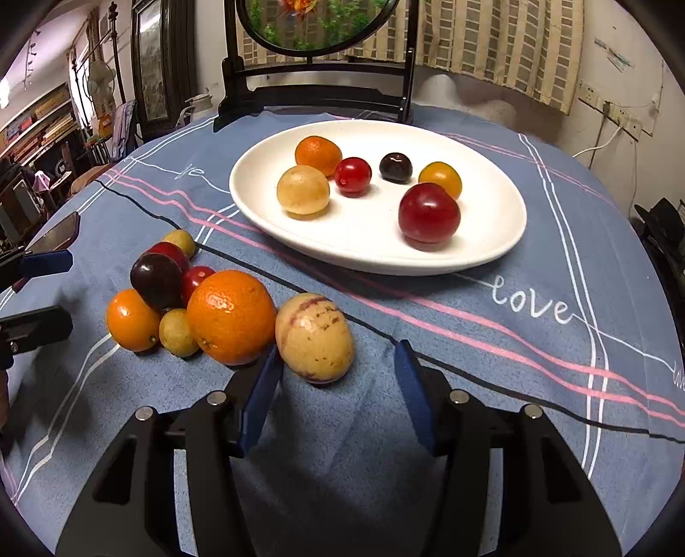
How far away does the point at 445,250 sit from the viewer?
0.171 meters

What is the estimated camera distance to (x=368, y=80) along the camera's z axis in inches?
33.10

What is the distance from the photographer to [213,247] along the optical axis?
0.594 ft

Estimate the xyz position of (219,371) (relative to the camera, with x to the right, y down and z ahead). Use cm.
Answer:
(-6.4, 4.9, 12.4)

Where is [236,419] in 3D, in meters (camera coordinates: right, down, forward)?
(-0.032, 0.043, 0.068)

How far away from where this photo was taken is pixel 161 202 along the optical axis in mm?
232

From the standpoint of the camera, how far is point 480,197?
213 mm

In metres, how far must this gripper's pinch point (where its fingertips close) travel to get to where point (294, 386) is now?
0.029

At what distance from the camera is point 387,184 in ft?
0.755

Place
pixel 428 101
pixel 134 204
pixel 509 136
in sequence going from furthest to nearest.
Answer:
1. pixel 428 101
2. pixel 509 136
3. pixel 134 204

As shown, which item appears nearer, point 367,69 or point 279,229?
point 279,229

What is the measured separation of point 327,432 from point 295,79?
130.7 centimetres

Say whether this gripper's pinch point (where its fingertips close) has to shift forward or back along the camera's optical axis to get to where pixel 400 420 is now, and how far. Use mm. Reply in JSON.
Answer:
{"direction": "back", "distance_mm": 24}

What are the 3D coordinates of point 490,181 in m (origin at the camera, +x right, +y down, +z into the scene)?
(0.148, -0.097, 0.216)

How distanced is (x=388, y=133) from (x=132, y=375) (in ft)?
1.129

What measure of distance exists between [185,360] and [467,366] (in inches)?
6.12

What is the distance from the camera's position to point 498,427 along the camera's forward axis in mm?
62

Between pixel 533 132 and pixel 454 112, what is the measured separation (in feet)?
1.927

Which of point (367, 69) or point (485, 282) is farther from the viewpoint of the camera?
point (367, 69)

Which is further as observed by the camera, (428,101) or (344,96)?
(428,101)

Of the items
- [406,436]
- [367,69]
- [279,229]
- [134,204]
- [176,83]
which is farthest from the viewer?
[176,83]

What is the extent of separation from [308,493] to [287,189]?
0.591ft

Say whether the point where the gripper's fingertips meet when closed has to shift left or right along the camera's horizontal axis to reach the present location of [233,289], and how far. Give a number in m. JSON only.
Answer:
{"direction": "left", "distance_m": 0.048}

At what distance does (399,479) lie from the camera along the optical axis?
8.8 cm

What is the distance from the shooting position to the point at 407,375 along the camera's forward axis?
9.9cm

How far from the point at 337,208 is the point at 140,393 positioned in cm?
19.1

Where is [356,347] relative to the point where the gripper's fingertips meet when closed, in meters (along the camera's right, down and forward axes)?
(0.008, -0.002, 0.000)
